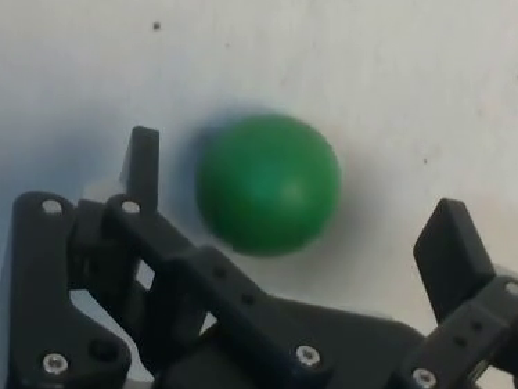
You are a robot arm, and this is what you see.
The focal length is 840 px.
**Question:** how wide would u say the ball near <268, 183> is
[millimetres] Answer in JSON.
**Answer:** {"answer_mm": 43}

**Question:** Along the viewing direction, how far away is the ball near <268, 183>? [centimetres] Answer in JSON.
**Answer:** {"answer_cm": 23.8}

